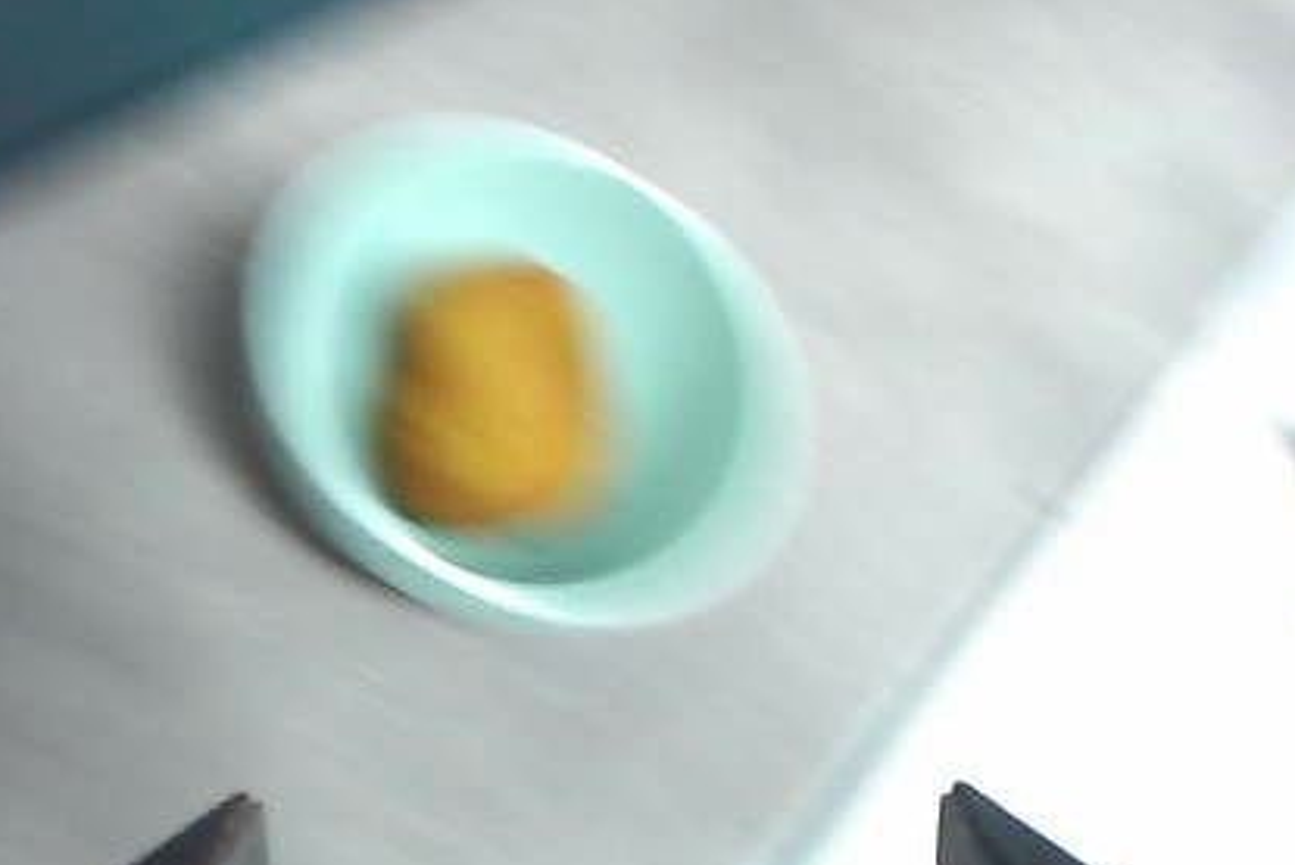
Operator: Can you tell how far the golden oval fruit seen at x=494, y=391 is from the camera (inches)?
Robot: 12.5 inches.
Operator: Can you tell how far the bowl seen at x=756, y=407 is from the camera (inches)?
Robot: 13.4 inches.
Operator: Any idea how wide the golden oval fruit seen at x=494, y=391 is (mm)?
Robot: 50 millimeters.
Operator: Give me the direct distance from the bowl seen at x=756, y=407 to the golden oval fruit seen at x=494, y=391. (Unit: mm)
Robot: 66 millimeters.
